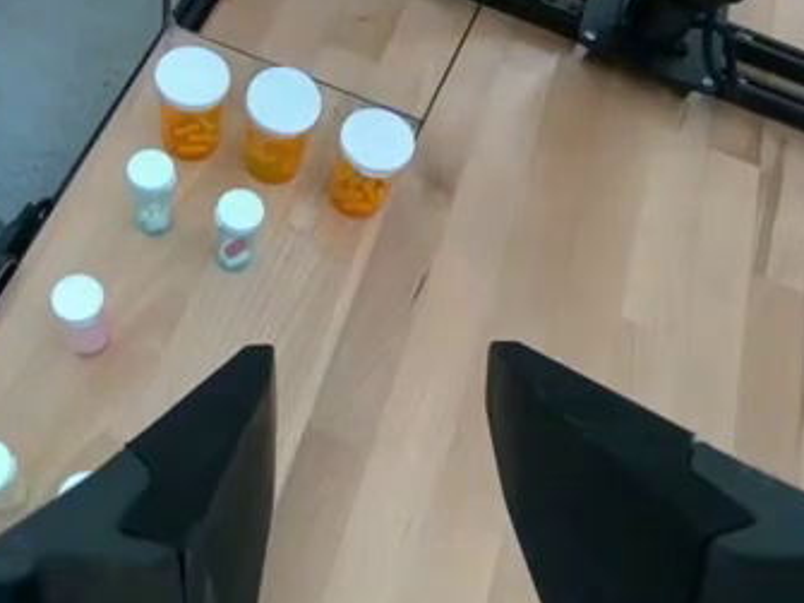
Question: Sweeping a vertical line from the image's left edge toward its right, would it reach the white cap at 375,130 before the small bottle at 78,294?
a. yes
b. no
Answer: b. no

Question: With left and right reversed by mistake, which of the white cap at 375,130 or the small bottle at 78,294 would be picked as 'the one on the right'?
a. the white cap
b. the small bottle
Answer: b. the small bottle

